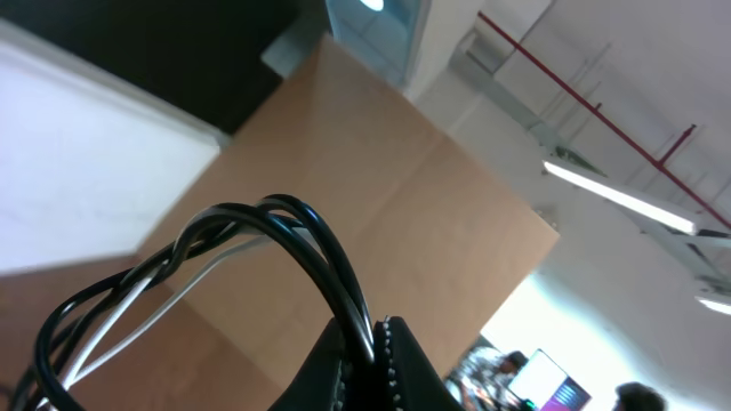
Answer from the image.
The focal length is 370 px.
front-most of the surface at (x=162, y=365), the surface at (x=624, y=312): the surface at (x=162, y=365)
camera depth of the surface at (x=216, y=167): 95.5 centimeters
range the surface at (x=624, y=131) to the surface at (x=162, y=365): 365.2 centimeters
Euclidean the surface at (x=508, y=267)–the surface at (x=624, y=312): 362.2 centimeters
